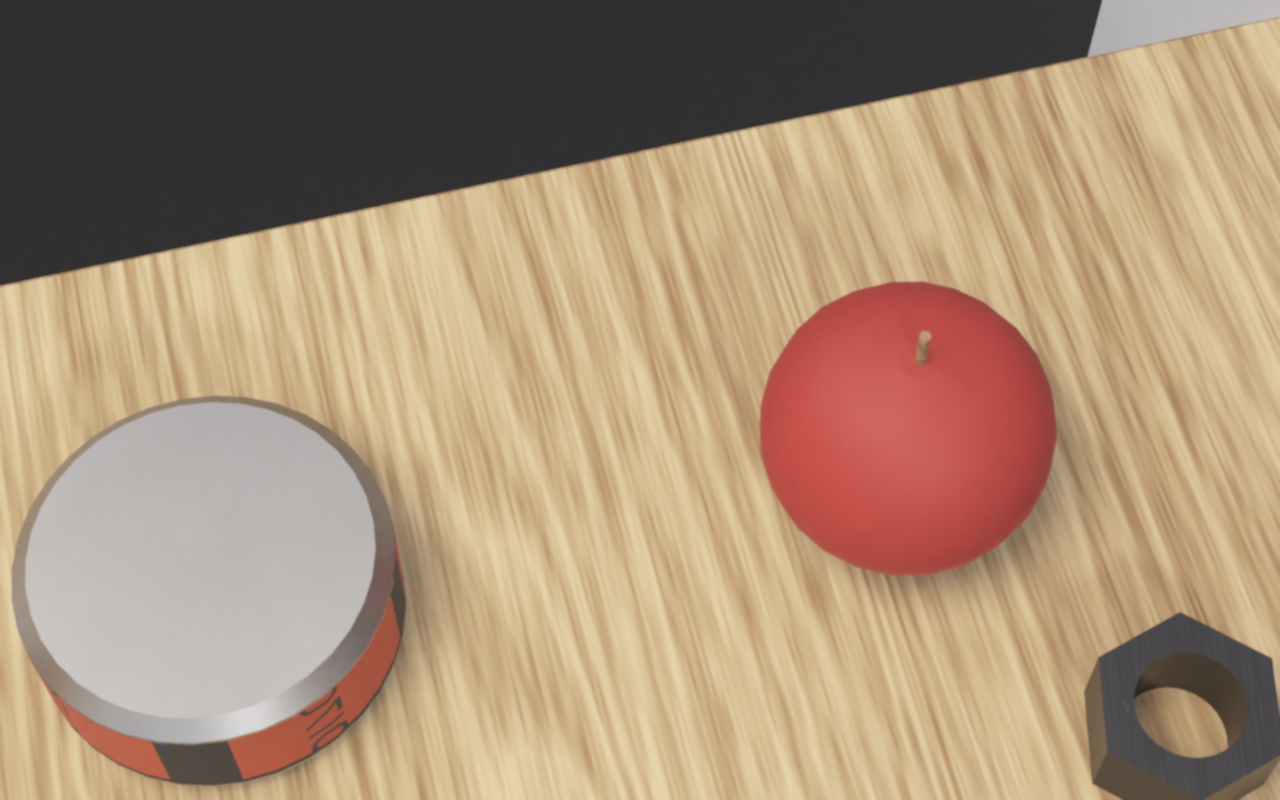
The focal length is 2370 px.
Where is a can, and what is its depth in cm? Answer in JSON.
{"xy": [210, 590], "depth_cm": 51.9}
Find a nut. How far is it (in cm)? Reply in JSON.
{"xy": [1201, 674], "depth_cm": 53.4}
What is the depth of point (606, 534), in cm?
56.4
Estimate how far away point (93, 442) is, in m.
0.54
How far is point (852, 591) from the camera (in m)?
0.56
